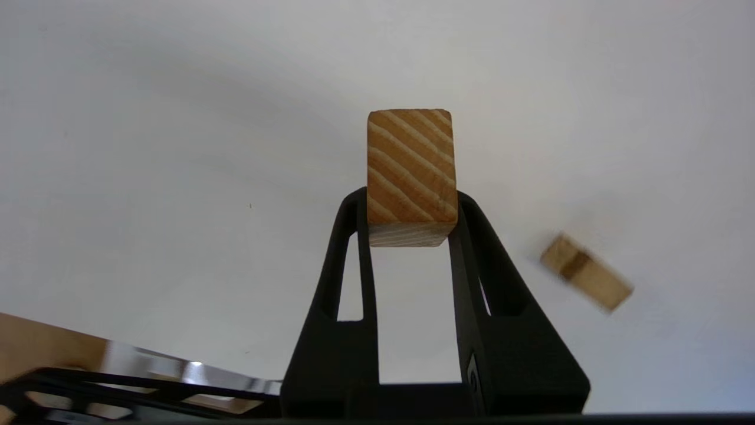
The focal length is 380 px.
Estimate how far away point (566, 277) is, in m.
0.321
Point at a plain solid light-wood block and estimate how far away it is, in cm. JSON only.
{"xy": [410, 171], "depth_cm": 10.8}
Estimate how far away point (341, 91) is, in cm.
27.0
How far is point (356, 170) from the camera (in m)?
0.293
